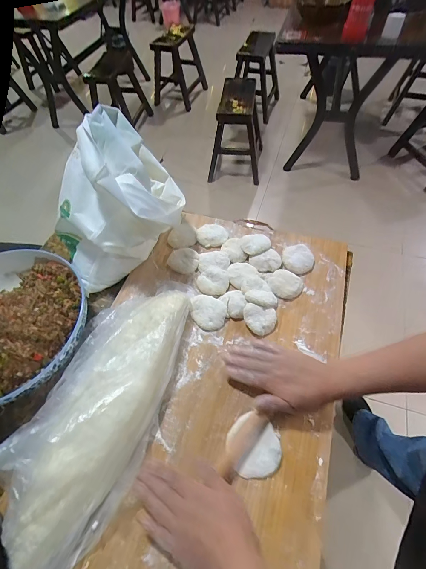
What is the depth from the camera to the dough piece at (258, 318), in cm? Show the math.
Edge pixels: (260, 306), (260, 337)
Actual span across the line of sight ≈ 5.7 cm
Span in pixels = 337 - 306 = 31 px
Focal length ≈ 290 px
Depth = focal length * actual span / span in pixels = 290 * 5.7 / 31 = 53.3 cm
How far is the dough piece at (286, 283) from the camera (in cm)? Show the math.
Edge pixels: (266, 283), (303, 283)
Actual span across the line of sight ≈ 7.4 cm
Span in pixels = 303 - 266 = 37 px
Depth = focal length * actual span / span in pixels = 290 * 7.4 / 37 = 58.0 cm
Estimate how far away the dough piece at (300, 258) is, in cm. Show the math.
Edge pixels: (281, 260), (314, 260)
Actual span across the line of sight ≈ 7.1 cm
Span in pixels = 314 - 281 = 33 px
Depth = focal length * actual span / span in pixels = 290 * 7.1 / 33 = 62.4 cm
